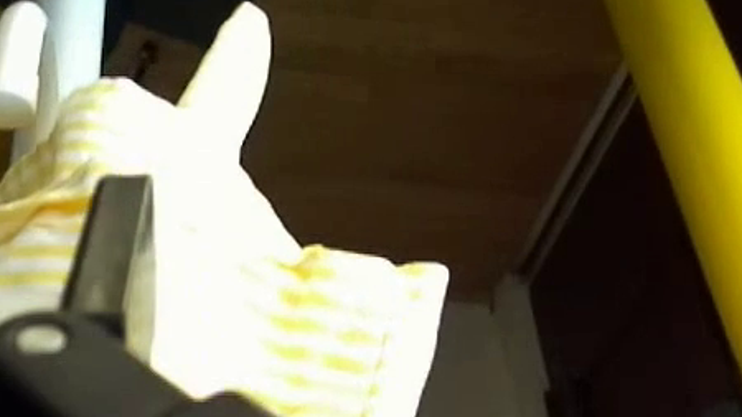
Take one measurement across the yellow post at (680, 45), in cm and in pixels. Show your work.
True size ~ 6.3 cm
Endpoints: (626, 65), (718, 32)
Apparent size = sqrt((718 - 626)**2 + (65 - 32)**2) = 98 px
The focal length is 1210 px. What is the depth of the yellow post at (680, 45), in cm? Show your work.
Depth = focal length * true size / apparent size = 1210 * 6.3 / 98 = 77.8 cm
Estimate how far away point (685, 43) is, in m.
0.804
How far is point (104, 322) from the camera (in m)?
0.125
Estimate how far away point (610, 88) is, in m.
1.877
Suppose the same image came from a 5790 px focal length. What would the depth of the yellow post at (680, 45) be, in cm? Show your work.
Depth = focal length * true size / apparent size = 5790 * 6.3 / 98 = 372.2 cm
